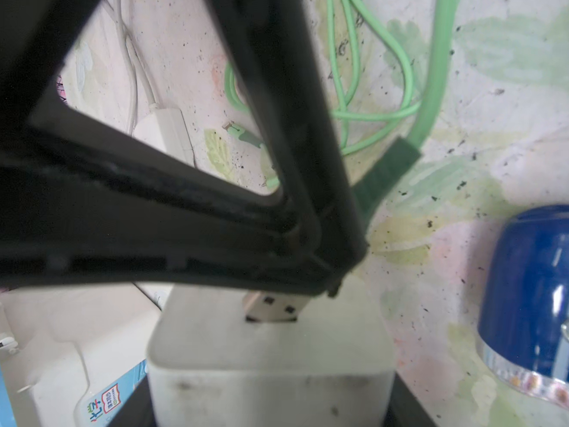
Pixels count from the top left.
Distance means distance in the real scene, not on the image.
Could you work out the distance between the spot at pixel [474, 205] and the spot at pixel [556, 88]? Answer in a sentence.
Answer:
The distance separating the spot at pixel [474, 205] and the spot at pixel [556, 88] is roughly 52 mm.
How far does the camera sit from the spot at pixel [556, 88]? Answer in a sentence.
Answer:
The camera sees the spot at pixel [556, 88] at a depth of 114 mm.
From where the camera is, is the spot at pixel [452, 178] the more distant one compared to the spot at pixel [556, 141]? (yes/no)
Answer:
yes
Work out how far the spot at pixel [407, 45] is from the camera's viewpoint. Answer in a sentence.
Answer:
The camera sees the spot at pixel [407, 45] at a depth of 141 mm.
